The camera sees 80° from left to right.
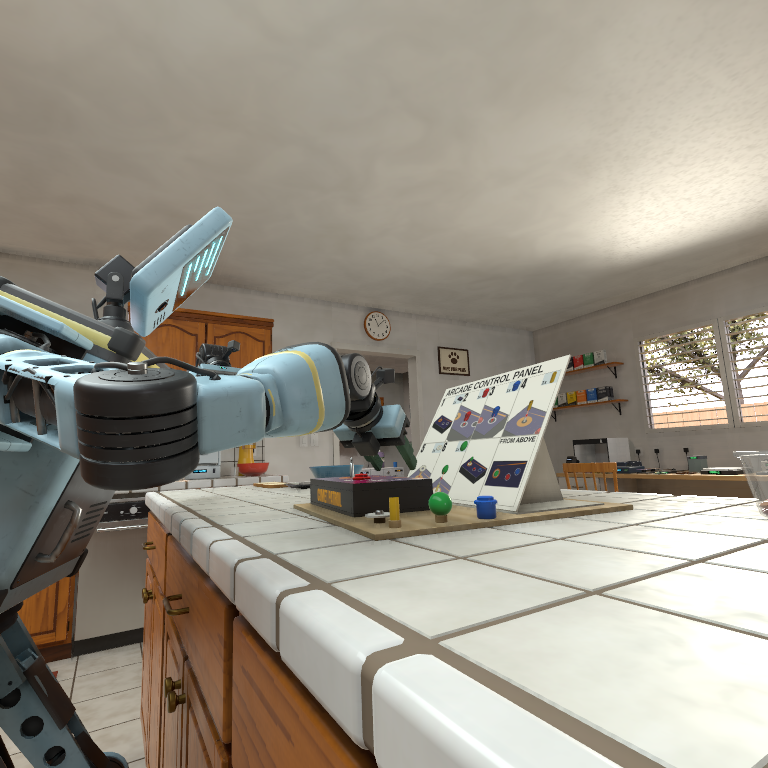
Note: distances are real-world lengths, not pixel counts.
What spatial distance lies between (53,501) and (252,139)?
1.927 m

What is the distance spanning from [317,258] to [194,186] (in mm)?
1079

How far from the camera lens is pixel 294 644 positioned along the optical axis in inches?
13.04

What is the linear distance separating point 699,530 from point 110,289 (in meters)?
1.014

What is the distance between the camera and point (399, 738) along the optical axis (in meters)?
0.210

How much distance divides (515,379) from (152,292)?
69.5 centimetres

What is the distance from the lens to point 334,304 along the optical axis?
4.319 metres

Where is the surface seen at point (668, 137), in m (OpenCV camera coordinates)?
(1.373, -1.190, 2.195)

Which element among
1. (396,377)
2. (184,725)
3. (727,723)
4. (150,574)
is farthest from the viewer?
(396,377)

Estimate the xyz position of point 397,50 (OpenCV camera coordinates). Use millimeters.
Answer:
(49, -1220, 1664)

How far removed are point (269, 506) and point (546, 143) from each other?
2121 millimetres

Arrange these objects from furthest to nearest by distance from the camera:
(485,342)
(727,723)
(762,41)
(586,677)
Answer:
(485,342), (762,41), (586,677), (727,723)

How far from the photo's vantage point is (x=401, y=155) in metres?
2.248

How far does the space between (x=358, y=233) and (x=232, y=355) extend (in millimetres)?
1312

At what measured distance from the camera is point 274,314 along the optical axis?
399.9cm

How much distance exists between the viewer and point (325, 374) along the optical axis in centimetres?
54.1

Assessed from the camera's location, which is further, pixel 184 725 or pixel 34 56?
pixel 34 56

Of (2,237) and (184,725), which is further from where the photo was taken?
(2,237)

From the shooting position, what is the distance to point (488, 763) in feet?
0.544

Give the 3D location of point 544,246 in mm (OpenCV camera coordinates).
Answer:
(1172, -1004, 3321)

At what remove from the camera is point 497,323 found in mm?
5275

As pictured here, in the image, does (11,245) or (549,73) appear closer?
(549,73)

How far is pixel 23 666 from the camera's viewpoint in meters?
0.814
